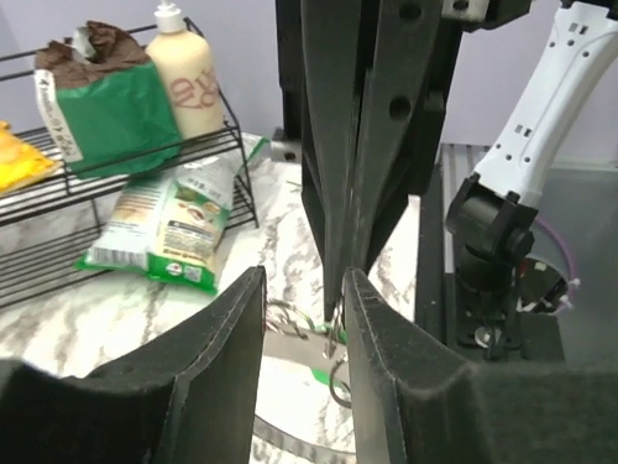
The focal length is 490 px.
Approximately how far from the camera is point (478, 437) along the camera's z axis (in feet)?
0.100

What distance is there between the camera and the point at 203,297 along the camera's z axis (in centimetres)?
61.8

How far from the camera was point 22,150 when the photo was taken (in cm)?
56.2

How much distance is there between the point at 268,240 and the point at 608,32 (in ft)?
1.521

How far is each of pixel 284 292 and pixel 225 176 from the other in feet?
0.586

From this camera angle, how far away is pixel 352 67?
171 mm

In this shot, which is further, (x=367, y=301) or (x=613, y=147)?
(x=613, y=147)

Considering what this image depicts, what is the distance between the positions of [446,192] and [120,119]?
0.474 m

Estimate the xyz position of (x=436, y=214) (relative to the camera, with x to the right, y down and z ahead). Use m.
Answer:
(0.188, -0.026, 0.705)

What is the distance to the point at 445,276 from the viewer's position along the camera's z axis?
0.618 metres

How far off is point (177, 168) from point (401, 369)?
589 mm

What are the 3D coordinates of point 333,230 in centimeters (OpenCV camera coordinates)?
(0.9, -0.1, 17.8)

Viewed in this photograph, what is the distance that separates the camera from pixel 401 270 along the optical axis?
2.063 ft

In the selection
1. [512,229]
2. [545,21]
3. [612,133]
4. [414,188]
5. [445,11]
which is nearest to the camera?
[445,11]

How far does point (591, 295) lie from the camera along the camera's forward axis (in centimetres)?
57.3

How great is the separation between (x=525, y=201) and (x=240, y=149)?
1.213ft

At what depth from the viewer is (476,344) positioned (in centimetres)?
53.3

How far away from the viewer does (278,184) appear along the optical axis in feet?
2.572

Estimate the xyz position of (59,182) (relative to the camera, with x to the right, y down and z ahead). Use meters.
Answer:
(-0.295, -0.059, 0.578)

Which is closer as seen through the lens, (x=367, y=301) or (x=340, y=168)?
(x=367, y=301)

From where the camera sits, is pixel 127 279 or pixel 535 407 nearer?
pixel 535 407

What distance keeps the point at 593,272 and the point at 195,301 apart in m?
0.503

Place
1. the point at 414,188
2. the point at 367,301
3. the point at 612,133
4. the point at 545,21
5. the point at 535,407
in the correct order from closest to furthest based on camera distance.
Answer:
the point at 535,407 < the point at 367,301 < the point at 414,188 < the point at 545,21 < the point at 612,133
